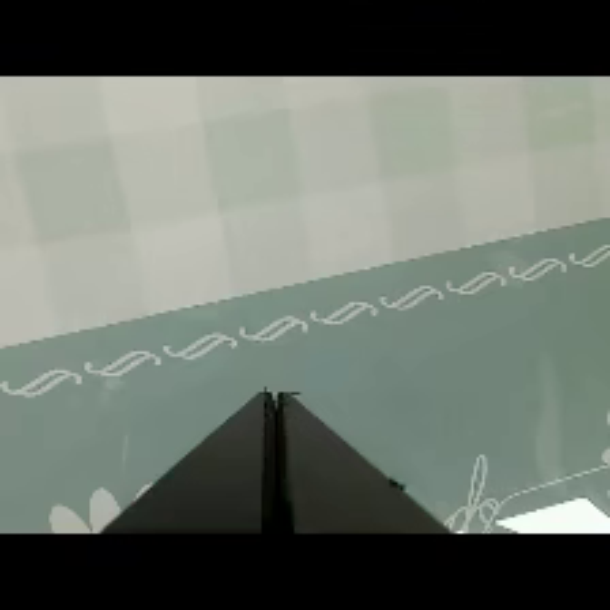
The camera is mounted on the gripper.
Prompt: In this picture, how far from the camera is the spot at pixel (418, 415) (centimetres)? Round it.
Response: Approx. 33 cm.

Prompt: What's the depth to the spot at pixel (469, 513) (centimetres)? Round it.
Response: Approx. 34 cm.

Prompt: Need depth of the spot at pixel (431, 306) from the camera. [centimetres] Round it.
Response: Approx. 32 cm.

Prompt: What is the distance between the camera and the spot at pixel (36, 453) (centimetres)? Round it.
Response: Approx. 29 cm.

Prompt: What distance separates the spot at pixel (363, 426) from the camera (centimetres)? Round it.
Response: Approx. 32 cm.

